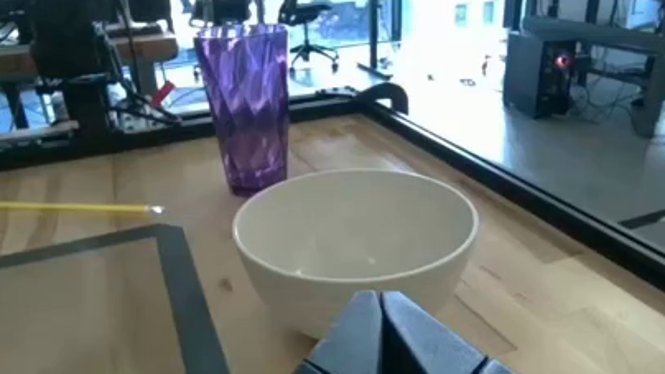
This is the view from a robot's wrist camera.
Tell me if the tool tip is pointed at the bowl seen at (354, 241) with no more than 0.04 m of miss. -> No
How far does the arm still need to advance before the fingertips are even with the bowl seen at (354, 241)? -> 0.271 m along the approach axis.
